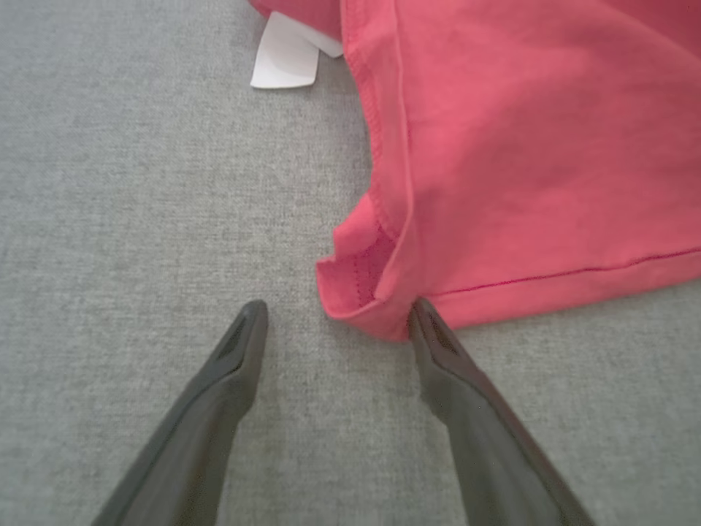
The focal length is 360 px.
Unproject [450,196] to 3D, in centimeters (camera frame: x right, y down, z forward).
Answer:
(2.9, -1.9, 10.6)

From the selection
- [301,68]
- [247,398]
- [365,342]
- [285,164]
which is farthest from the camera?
[301,68]

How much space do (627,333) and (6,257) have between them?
7.79 inches

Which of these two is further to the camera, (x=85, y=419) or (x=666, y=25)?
(x=666, y=25)

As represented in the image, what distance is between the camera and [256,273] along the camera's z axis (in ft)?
0.356

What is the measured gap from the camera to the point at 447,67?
4.39 inches

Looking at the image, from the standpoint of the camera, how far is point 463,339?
110 mm

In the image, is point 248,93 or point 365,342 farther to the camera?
point 248,93

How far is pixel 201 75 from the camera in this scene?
143mm

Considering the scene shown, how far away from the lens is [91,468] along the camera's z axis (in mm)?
83

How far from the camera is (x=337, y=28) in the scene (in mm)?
140

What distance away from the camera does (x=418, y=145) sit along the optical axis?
105 millimetres

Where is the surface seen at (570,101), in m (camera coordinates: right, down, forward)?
(0.069, -0.051, 0.114)

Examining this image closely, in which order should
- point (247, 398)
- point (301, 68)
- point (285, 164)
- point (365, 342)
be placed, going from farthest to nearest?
point (301, 68) > point (285, 164) > point (365, 342) > point (247, 398)

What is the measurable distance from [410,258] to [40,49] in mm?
180

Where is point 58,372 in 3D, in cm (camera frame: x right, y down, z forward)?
(-7.9, 3.0, 9.0)

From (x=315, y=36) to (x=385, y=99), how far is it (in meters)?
0.067

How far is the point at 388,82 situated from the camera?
0.359 feet

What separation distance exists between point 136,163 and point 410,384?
0.382 feet

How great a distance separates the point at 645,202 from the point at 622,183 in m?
0.011

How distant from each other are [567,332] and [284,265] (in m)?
0.093

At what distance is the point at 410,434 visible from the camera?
3.81 inches

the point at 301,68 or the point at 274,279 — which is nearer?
the point at 274,279
